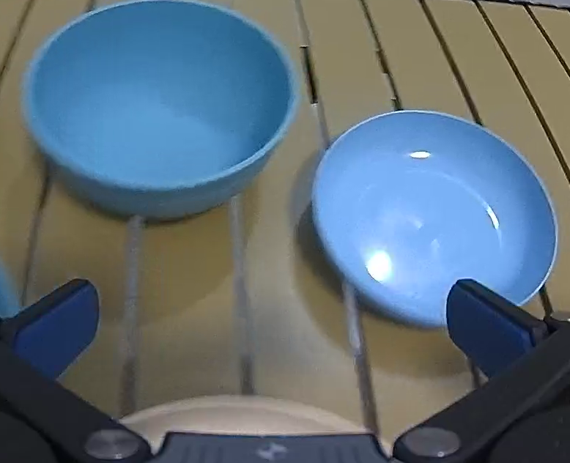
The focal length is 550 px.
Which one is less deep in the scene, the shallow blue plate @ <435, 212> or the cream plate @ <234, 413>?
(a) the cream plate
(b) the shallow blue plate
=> a
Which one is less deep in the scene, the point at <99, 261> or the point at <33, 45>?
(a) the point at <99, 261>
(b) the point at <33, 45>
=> a
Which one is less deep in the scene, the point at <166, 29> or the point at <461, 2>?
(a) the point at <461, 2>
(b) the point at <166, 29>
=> b
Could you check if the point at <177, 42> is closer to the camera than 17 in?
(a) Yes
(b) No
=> a
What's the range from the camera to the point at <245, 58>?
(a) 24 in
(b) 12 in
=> b
